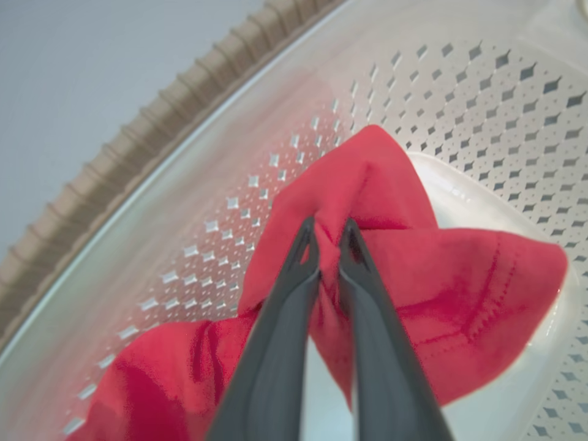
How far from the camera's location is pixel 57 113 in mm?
282

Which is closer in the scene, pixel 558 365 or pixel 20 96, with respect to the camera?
pixel 558 365

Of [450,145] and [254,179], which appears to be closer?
[254,179]

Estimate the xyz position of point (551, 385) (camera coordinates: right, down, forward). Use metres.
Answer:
(0.175, 0.114, 0.186)

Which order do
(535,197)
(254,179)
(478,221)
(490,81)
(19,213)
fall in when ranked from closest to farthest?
(254,179)
(490,81)
(535,197)
(478,221)
(19,213)

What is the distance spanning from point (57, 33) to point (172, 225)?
0.344 metres

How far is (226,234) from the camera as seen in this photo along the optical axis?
11.8 centimetres

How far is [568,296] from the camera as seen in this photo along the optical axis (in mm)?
194

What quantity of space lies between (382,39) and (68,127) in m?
0.291

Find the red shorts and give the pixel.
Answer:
(468, 288)

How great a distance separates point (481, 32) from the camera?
0.373 feet

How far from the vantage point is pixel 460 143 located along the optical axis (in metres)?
0.183

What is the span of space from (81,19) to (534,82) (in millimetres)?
397

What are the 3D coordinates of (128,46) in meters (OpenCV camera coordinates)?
(-0.158, -0.166, 0.289)

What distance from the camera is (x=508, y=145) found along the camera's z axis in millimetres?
164

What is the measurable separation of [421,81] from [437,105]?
0.026 m

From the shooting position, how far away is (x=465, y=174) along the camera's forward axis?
204 millimetres

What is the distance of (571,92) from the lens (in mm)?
119
